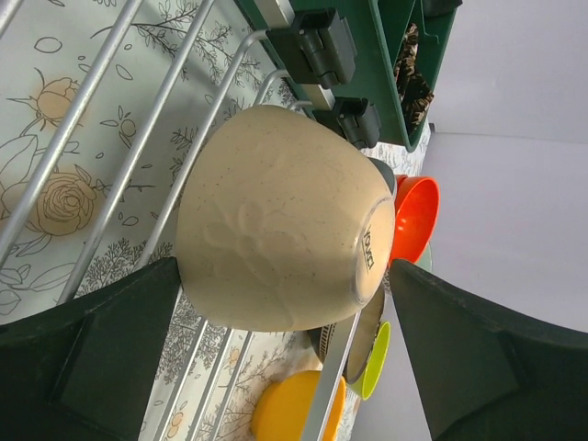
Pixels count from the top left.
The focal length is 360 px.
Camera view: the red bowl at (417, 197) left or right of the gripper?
right
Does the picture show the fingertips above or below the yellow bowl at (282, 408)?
above
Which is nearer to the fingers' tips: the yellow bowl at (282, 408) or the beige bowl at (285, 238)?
the beige bowl
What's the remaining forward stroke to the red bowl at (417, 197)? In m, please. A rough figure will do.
0.21 m
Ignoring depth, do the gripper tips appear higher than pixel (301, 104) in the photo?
no
